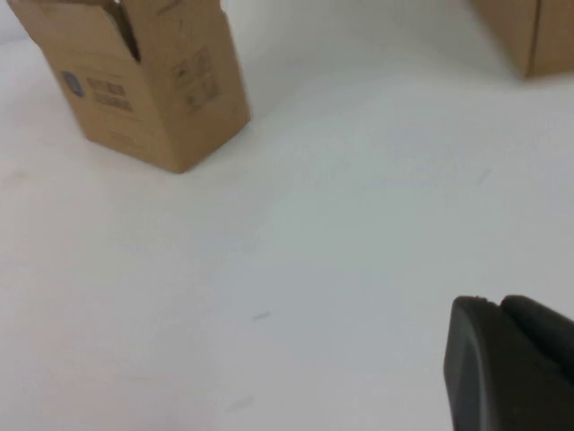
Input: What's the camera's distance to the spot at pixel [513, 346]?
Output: around 93 millimeters
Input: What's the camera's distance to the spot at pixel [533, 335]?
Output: around 97 millimeters
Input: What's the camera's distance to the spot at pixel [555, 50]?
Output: around 425 millimeters
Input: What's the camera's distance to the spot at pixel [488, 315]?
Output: around 104 millimeters
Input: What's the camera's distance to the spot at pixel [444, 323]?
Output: around 280 millimeters
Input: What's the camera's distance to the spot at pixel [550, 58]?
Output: around 429 millimeters
